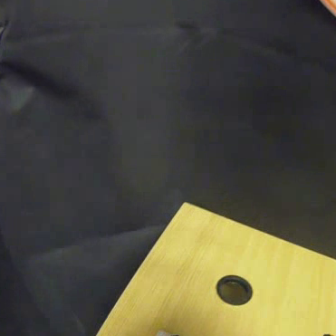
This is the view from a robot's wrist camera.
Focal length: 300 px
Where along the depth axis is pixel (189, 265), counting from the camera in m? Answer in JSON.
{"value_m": 0.464}

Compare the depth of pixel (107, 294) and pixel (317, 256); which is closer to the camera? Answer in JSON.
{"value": "pixel (317, 256)"}

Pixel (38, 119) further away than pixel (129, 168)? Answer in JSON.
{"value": false}

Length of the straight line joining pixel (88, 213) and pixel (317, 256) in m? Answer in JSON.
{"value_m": 0.454}

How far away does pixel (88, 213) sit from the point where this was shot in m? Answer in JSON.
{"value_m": 0.519}

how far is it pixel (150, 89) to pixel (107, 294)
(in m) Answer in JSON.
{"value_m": 0.510}

